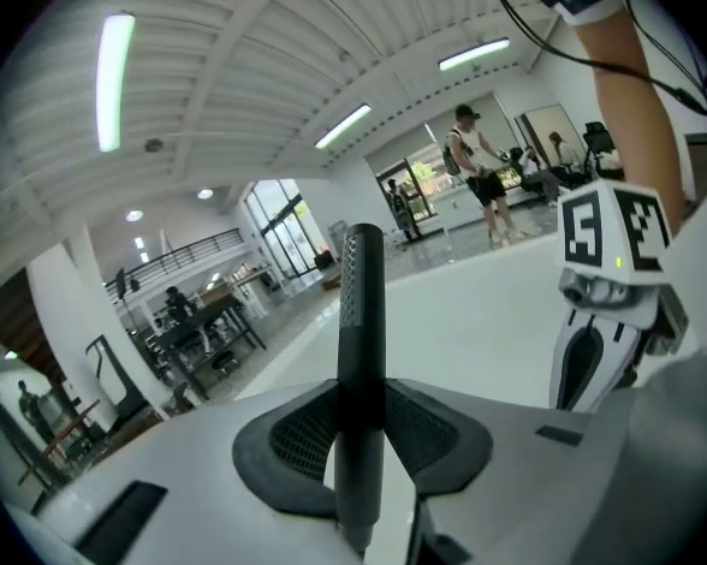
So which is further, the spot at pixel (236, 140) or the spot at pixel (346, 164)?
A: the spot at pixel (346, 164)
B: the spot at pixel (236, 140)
A

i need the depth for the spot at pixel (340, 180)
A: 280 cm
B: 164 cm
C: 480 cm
C

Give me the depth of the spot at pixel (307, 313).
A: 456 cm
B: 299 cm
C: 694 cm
B

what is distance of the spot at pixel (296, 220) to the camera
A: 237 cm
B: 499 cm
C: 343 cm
B

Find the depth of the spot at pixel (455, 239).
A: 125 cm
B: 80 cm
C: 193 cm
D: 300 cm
D

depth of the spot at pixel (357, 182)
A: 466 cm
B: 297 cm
A

